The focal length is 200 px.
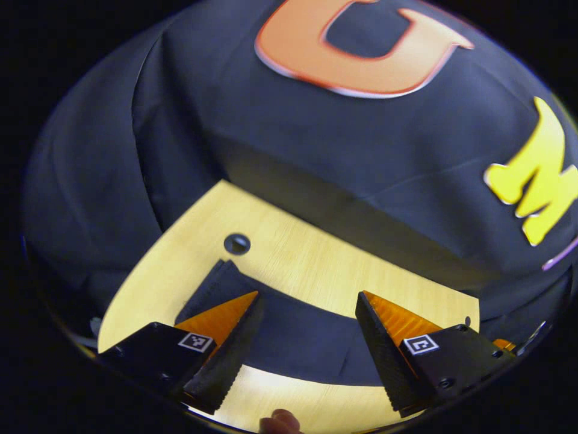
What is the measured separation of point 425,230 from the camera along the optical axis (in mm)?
317

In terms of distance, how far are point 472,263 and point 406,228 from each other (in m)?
0.272

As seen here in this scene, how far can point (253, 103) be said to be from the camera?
259 millimetres

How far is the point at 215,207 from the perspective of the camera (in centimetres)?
43.2

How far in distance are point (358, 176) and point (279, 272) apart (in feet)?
0.852

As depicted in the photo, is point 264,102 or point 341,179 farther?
point 341,179

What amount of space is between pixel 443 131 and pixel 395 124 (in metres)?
0.072

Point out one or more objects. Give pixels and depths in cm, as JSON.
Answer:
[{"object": "bench", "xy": [317, 265], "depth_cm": 41.2}, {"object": "jeans", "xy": [299, 337], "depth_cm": 29.6}]

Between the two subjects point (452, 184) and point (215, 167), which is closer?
point (452, 184)

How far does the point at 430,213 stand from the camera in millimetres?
284

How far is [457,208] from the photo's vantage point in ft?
0.810

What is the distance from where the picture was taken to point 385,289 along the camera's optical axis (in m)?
0.409

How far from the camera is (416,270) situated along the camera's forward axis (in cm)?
43.7

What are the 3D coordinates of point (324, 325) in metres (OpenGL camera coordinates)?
(0.063, -0.242, -0.320)

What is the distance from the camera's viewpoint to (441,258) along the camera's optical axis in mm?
362

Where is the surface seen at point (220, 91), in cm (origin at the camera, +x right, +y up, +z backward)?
(-13.1, 24.8, -25.5)

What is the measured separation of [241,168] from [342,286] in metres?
0.366

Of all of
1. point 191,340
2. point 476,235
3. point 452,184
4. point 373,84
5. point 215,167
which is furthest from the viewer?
point 215,167
